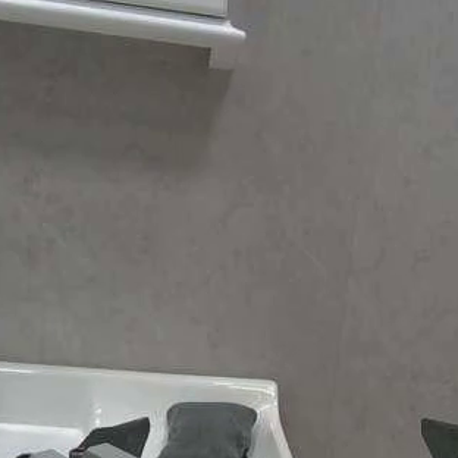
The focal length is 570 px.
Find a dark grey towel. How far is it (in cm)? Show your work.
Position in the image: (209, 432)
Endpoints: (167, 431), (249, 448)
Size in pixels = sqrt((249 - 167)**2 + (448 - 431)**2) = 84 px
Physical size ~ 8.7 cm
Distance = focal length * physical size / size in pixels = 570 * 8.7 / 84 = 59.0 cm
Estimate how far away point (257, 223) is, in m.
0.67
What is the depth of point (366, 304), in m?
0.70
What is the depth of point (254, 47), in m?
0.63
